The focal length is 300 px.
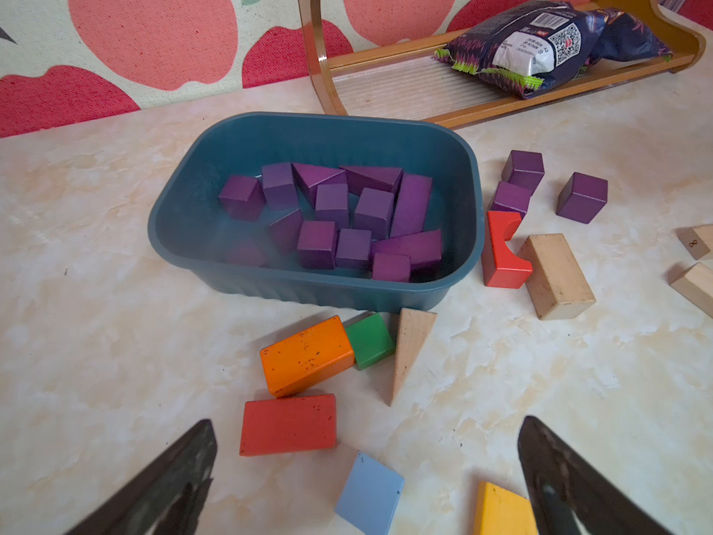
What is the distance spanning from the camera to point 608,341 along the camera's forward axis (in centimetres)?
22.6

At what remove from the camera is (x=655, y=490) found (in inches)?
7.13

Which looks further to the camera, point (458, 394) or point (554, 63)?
point (554, 63)

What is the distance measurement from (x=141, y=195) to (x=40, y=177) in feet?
0.444

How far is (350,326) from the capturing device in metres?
0.227

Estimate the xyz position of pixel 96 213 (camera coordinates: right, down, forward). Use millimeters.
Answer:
(-272, -53, 319)

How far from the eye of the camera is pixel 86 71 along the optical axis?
398 mm

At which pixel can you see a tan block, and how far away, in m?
(556,276), 0.224 m

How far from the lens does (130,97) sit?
0.434 metres

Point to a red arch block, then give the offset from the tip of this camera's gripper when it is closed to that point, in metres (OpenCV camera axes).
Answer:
(503, 249), offset (0.117, -0.062, 0.143)

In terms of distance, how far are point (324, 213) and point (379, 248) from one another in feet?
0.187

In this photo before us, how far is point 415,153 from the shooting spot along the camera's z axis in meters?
0.278

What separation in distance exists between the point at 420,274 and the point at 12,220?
42.1cm

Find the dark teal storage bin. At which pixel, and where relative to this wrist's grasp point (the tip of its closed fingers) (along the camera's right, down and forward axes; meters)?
(172,221), offset (-0.146, -0.082, 0.142)

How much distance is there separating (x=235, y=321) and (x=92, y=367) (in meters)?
0.109

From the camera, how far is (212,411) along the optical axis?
0.710 feet

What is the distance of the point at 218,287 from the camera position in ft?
0.812

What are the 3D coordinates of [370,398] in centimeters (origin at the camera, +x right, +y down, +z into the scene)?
(1.0, 8.7, 21.5)

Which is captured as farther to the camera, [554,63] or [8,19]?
[8,19]

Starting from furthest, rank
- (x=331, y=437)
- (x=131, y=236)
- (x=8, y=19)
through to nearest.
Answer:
(x=8, y=19), (x=131, y=236), (x=331, y=437)
